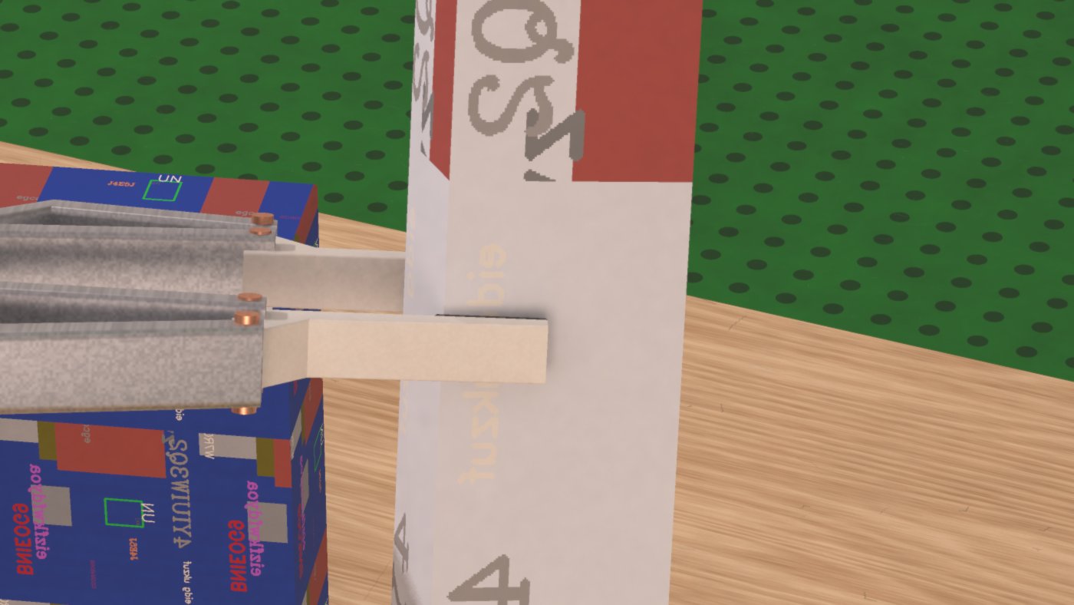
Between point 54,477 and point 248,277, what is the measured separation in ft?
0.483

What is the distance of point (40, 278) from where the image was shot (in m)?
0.797

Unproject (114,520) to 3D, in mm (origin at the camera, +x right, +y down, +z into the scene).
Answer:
(-97, 50, 934)

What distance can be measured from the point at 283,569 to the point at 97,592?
46 mm

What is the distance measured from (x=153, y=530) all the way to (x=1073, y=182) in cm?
210.1

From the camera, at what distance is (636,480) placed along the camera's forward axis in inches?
30.25

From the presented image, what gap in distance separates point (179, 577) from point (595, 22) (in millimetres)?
243

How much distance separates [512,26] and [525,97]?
1.3 cm

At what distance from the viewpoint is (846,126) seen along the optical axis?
3.046 meters

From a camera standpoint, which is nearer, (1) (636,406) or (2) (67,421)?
(1) (636,406)

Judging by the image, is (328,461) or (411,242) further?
(328,461)

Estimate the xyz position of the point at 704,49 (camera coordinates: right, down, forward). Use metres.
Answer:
(0.130, -0.197, 3.152)

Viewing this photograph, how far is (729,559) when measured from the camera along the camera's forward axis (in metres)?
1.125

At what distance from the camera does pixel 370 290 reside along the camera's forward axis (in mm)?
802

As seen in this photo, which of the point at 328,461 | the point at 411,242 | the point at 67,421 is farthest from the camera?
the point at 328,461

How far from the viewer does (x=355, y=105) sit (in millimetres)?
3071

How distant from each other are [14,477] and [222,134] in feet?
6.918

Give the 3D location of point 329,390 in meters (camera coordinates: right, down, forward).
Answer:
(-0.061, 0.026, 1.200)

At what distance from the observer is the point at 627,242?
758mm

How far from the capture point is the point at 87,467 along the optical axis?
36.50 inches

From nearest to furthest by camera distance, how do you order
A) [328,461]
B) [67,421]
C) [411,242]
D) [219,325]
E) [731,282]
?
1. [219,325]
2. [411,242]
3. [67,421]
4. [328,461]
5. [731,282]

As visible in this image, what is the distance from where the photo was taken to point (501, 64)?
745mm
